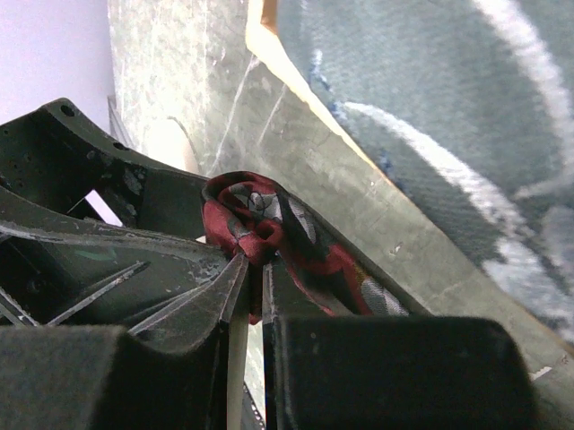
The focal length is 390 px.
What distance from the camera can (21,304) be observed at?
14.8cm

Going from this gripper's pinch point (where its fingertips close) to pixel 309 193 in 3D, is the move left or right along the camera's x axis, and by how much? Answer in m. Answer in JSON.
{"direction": "right", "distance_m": 0.020}

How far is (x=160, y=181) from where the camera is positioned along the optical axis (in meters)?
0.20

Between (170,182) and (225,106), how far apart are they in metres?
0.05

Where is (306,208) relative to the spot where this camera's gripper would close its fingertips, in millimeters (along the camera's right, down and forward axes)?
(19, -21, 12)

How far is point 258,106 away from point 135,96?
0.890ft

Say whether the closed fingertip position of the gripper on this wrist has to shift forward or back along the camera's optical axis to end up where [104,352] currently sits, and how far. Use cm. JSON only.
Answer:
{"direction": "back", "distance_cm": 11.7}

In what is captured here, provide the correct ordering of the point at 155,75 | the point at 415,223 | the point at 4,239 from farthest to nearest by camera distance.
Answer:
the point at 155,75
the point at 4,239
the point at 415,223

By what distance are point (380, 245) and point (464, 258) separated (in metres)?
0.03

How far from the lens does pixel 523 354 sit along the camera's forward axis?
99 millimetres

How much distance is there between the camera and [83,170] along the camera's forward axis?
0.21 meters

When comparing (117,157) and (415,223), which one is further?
(117,157)

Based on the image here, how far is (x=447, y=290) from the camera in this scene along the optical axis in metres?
0.12

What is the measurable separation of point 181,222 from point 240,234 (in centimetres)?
8.0

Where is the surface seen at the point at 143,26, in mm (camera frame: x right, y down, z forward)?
(-122, -161, 326)

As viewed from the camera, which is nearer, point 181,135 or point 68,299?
point 68,299

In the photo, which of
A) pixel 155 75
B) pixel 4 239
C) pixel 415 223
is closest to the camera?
pixel 415 223

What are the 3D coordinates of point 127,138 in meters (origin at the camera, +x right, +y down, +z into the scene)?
(-0.205, -0.099, 0.493)

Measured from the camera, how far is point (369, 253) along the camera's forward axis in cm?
14.0

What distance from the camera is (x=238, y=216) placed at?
0.15 meters

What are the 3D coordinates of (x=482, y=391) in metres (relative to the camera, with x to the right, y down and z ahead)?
(0.015, 0.014, 0.030)

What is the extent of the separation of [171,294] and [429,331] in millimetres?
138

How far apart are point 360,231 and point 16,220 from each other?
126mm

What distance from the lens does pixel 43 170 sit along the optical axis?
19.0 cm

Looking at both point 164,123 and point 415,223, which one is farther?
point 164,123

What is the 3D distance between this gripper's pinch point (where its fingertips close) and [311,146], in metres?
0.05

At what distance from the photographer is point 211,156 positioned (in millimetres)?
254
